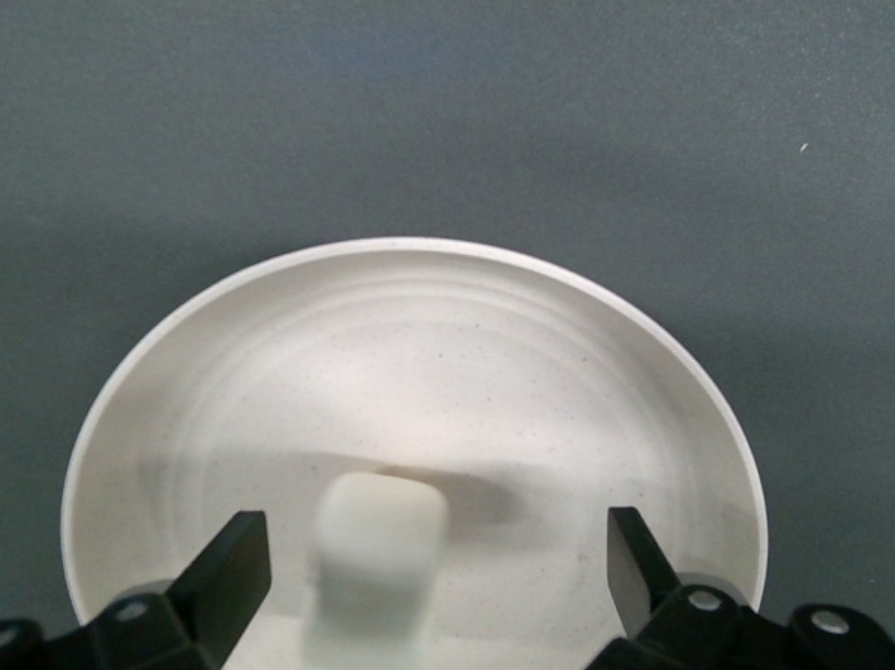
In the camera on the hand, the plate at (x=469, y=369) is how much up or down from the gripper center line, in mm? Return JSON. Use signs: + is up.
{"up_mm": 49}
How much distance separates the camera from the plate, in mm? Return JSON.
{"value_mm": 172}
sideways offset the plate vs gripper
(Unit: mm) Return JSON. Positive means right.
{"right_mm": 8}
